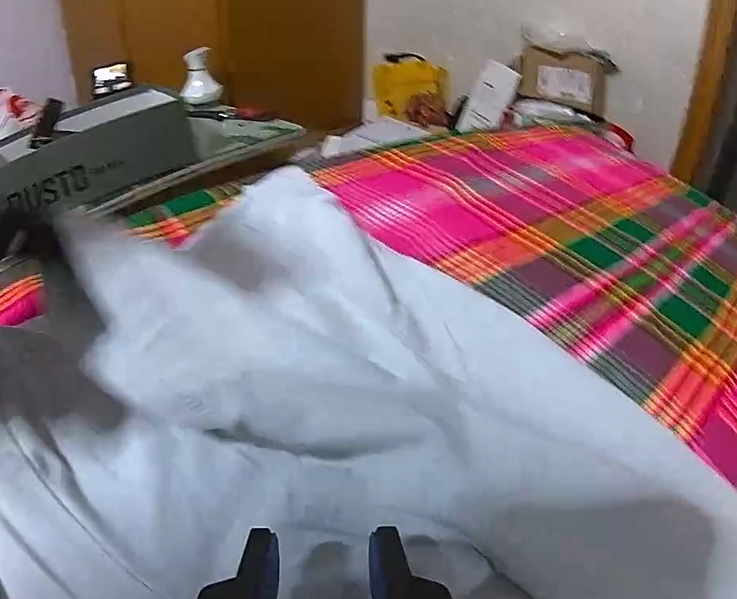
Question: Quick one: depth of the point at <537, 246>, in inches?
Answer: 12.2in.

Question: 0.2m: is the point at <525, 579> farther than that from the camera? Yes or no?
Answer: no

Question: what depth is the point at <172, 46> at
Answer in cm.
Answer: It's roughly 105.6cm from the lens.

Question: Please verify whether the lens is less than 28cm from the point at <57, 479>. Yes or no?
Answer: yes

